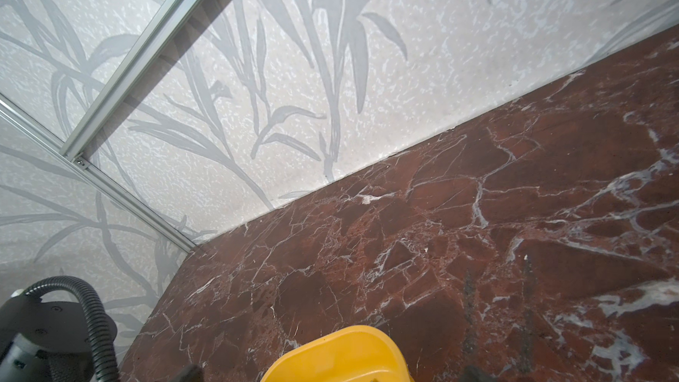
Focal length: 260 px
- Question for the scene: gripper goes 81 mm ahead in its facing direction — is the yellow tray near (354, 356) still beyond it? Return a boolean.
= true
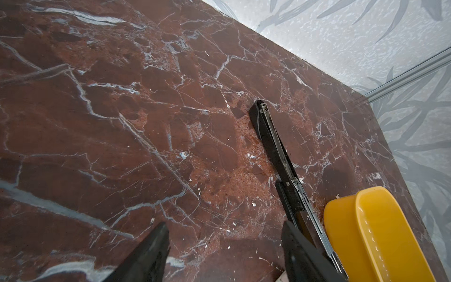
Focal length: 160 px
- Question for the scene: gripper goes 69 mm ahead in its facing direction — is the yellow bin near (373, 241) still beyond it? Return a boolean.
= true
